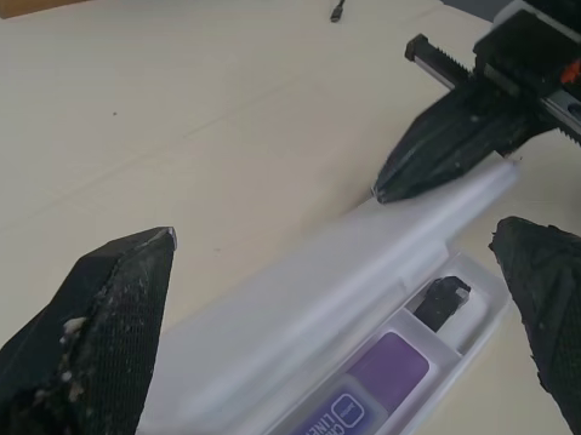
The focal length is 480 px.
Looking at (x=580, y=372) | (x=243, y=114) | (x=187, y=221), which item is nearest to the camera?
(x=580, y=372)

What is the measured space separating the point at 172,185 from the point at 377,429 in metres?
0.182

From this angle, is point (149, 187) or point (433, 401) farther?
point (149, 187)

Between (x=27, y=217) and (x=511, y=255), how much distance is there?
0.254 metres

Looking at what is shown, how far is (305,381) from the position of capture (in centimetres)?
22.0

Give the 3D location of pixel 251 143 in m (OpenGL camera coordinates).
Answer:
(-0.028, 0.053, -0.342)

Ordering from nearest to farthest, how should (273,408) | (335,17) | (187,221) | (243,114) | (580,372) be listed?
(580,372) → (273,408) → (187,221) → (243,114) → (335,17)

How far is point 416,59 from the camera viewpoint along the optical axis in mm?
241

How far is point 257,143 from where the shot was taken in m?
0.342

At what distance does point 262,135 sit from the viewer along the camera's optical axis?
1.150 ft

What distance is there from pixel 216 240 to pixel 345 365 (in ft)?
0.325

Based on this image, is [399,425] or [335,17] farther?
[335,17]

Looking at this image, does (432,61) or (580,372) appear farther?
(432,61)

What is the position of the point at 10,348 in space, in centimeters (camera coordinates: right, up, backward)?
(-3.7, -1.7, -6.4)

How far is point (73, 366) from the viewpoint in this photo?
0.198 ft

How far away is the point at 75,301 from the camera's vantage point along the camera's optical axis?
6.9 centimetres

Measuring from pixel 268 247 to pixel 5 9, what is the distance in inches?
13.41

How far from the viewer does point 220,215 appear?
0.288 metres

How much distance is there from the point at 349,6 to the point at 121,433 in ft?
1.893

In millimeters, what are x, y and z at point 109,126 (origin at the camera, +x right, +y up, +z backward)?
(-126, 64, -333)

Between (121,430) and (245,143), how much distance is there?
11.04 inches

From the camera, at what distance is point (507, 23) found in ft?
0.658

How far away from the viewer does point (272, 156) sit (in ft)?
1.098
